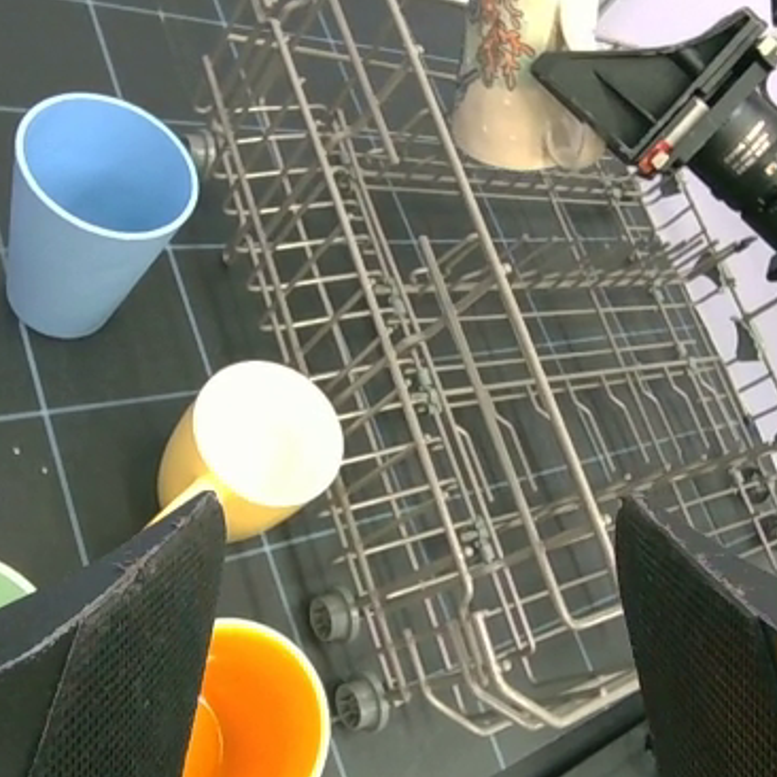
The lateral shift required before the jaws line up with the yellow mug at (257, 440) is eight centimetres to the left.
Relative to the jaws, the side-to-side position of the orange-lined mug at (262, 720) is eight centimetres to the left.
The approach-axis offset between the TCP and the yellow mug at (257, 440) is seventeen centimetres.
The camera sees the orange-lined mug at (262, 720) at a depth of forty centimetres.
